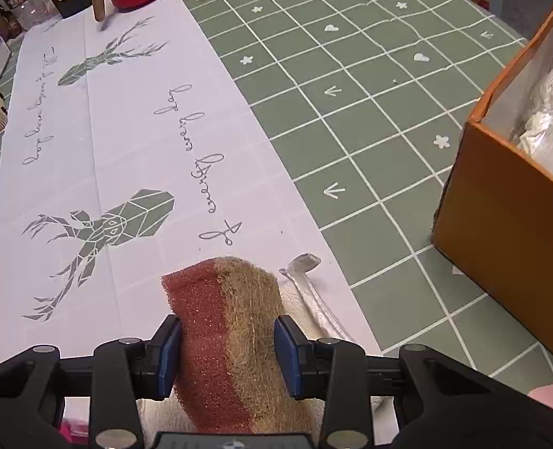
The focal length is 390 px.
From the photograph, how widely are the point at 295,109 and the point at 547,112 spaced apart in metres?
0.21

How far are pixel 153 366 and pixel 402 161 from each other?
0.809 ft

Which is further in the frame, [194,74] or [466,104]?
[194,74]

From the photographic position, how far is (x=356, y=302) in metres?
0.24

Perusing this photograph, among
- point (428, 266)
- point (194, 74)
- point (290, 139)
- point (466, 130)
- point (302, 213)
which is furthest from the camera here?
point (194, 74)

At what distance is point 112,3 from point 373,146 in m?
0.52

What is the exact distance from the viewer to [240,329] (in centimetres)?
13.4

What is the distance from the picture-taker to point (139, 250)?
0.957 ft

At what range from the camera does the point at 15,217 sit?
34.0 cm

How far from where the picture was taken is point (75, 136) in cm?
38.1

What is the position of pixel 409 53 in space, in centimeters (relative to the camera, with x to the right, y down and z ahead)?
(13.5, -16.8, 34.9)

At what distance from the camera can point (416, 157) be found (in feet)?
0.95

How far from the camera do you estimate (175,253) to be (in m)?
0.28

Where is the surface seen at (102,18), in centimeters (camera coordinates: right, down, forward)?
(-24.4, -30.3, 47.6)

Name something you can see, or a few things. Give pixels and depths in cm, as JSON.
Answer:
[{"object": "red-and-tan scouring sponge", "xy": [232, 333], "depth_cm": 13.3}]

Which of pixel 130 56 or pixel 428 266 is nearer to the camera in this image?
pixel 428 266

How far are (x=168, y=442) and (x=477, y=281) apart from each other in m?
0.23

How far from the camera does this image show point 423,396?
7.4 centimetres
